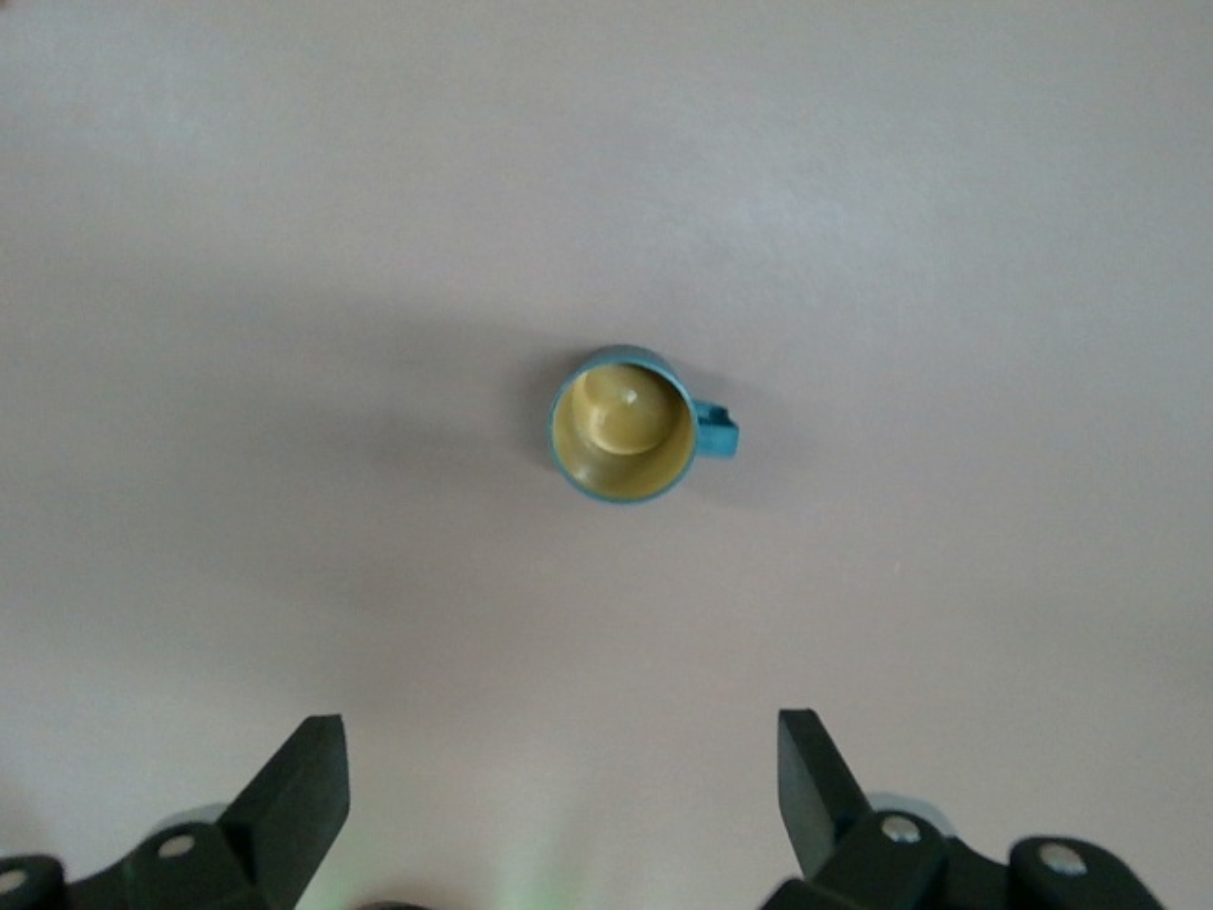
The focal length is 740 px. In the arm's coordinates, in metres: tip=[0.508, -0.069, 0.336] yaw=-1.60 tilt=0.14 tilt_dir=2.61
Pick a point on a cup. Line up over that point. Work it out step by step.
Cup: pixel (630, 431)
Where the gripper would land: (623, 431)
Error right in the image ≈ 0.004 m
Error up in the image ≈ 0.000 m
Image right, in the arm's axes = (cos(yaw), sin(yaw)) = (cos(-1.60), sin(-1.60)) = (-0.029, -1.000)
Image up, in the arm's axes = (-sin(yaw), cos(yaw)) = (1.000, -0.029)
Move = error right × image right + error up × image up = 0.004 × (-0.029, -1.000) + 0.000 × (1.000, -0.029) = (0.000, -0.004) m
Goal = tip + move = (0.508, -0.069) + (0.000, -0.004) = (0.508, -0.073) m
Distance to move = √(0.000² + (-0.004)²) = 0.004 m
Lined up already (within 0.02 m)? 0.004 < 0.02, so yes
